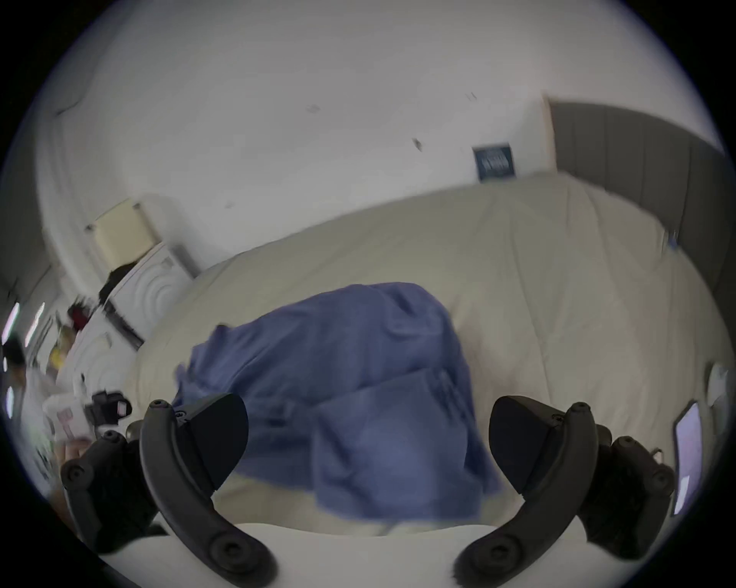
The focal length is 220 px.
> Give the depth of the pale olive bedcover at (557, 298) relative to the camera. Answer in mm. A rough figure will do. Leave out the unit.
259
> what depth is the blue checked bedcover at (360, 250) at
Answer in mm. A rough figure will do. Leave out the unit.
No blue checked bedcover visible
